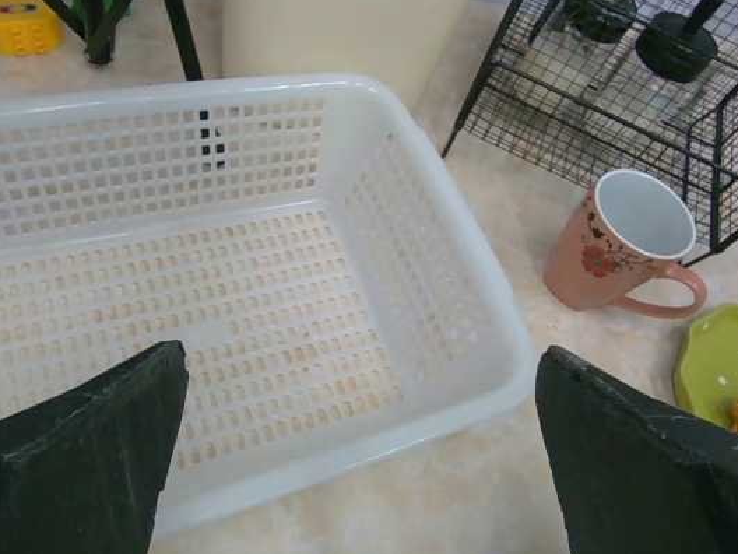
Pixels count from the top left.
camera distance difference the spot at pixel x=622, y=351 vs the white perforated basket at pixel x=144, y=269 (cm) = 7
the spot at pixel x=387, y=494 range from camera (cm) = 39
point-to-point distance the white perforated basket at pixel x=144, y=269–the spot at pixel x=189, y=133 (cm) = 10
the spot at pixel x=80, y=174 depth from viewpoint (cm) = 39
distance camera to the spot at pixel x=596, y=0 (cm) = 48
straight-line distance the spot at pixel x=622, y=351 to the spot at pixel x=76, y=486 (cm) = 48
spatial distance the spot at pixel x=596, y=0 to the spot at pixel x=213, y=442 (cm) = 44
